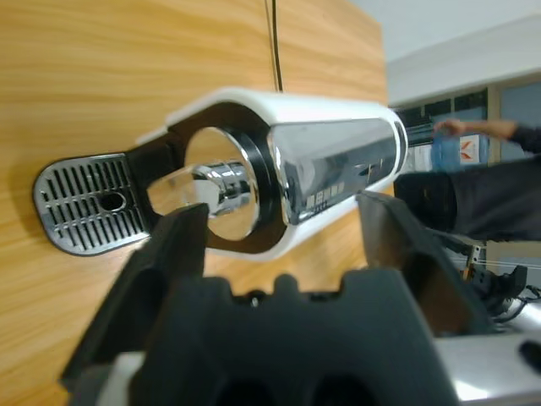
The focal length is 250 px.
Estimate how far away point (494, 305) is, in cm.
37.9
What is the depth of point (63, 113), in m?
0.218
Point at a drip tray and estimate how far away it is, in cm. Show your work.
Pixel: (85, 199)
Edges: (73, 158), (102, 252)
Apparent size = √((102 - 73)² + (252 - 158)²) = 98 px
Physical size ≈ 8.2 cm
Depth = focal length × physical size / apparent size = 250 × 8.2 / 98 = 20.9 cm
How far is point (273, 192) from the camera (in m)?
0.130
